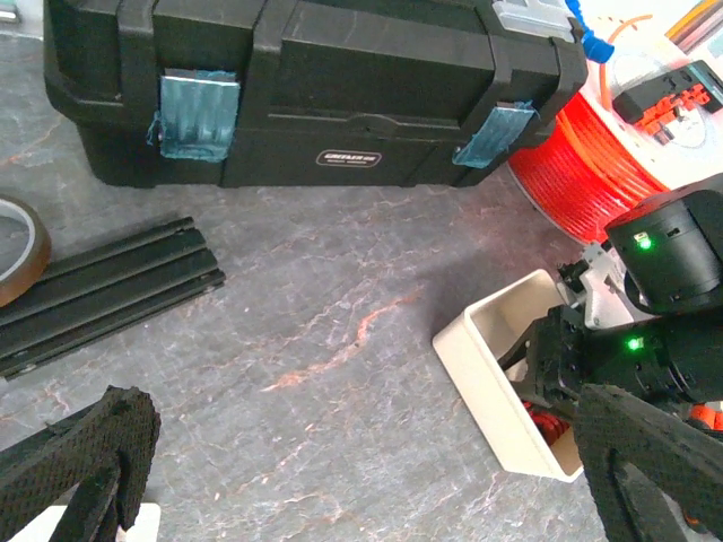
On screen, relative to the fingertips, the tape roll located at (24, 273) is higher.
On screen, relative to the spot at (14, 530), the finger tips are higher.
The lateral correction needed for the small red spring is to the right.
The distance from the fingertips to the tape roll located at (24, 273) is 0.292 m.
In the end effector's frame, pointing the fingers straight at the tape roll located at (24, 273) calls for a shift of 0.225 m to the left and 0.048 m down.
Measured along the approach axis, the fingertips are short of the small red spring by 0.212 m.
